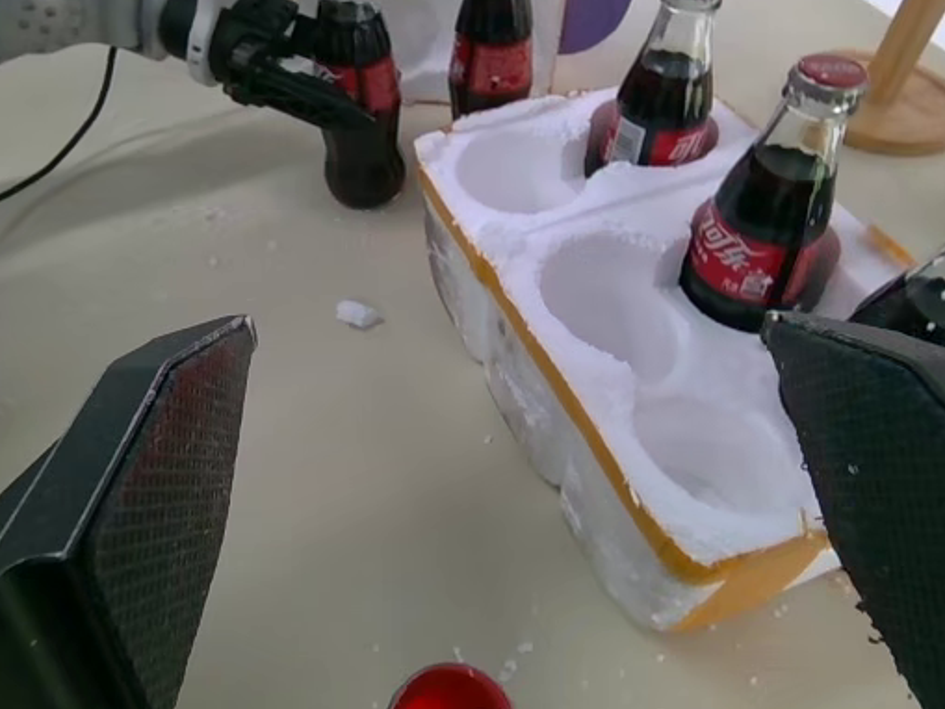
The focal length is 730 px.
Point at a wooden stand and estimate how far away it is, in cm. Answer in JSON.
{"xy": [912, 114], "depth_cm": 54.0}
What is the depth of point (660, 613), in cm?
28.4
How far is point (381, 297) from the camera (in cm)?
45.4
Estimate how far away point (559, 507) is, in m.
0.358
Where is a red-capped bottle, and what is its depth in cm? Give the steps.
Location: (491, 75)
Edges: (461, 11), (531, 11)
Size in the image = 531 - 461 = 70 px
Physical size ≈ 4.3 cm
Distance from the camera = focal length * physical size / size in the image = 730 * 4.3 / 70 = 44.8 cm
